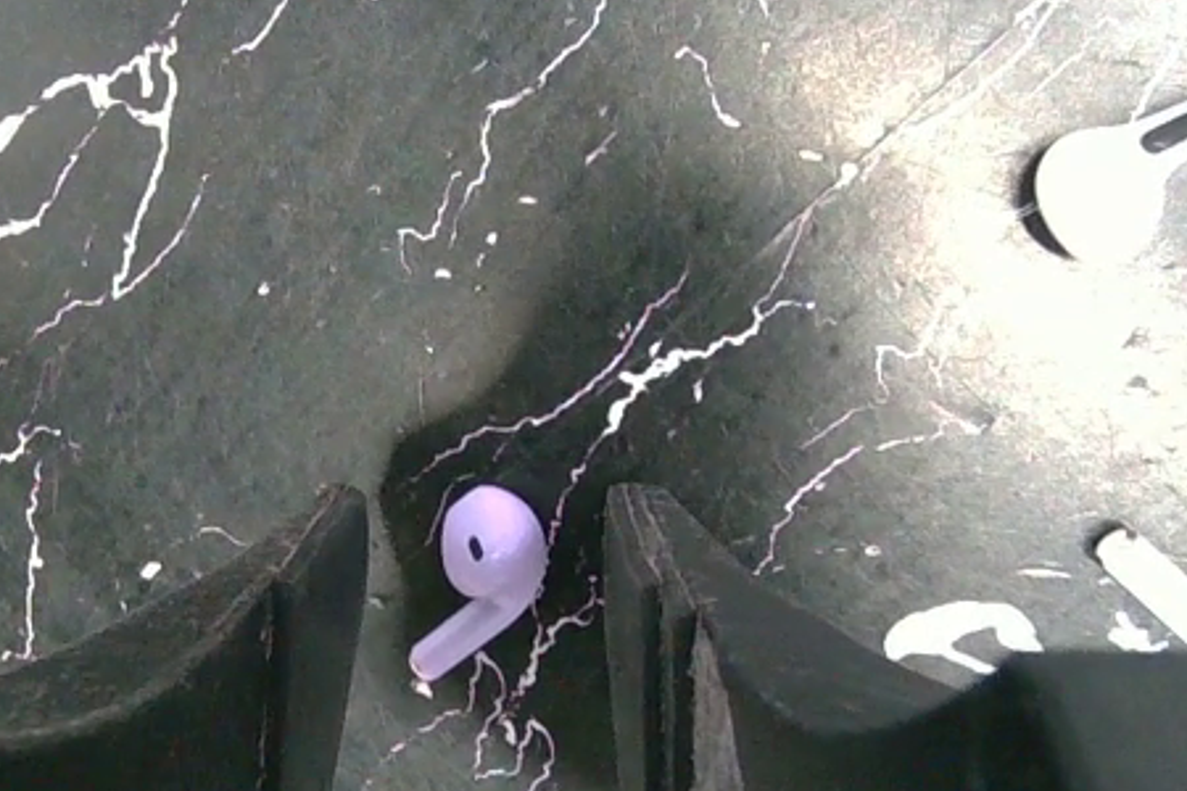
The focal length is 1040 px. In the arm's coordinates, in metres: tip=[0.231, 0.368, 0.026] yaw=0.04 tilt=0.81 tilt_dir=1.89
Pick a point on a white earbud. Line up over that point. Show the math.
White earbud: pixel (494, 547)
Where the gripper would land: (486, 501)
Error right in the image ≈ 0.003 m
Error up in the image ≈ -0.005 m
Image right, in the arm's axes = (cos(yaw), sin(yaw)) = (cos(0.04), sin(0.04)) = (0.999, 0.040)
Image up, in the arm's axes = (-sin(yaw), cos(yaw)) = (-0.040, 0.999)
Move = error right · image right + error up · image up = 0.003 · (0.999, 0.040) + (-0.005) · (-0.040, 0.999) = (0.003, -0.005) m
Goal = tip + move = (0.231, 0.368) + (0.003, -0.005) = (0.234, 0.363) m
Length of the move = √(0.003² + (-0.005)²) = 0.006 m
Already lined up (within 0.02 m)? 0.006 < 0.02, so yes
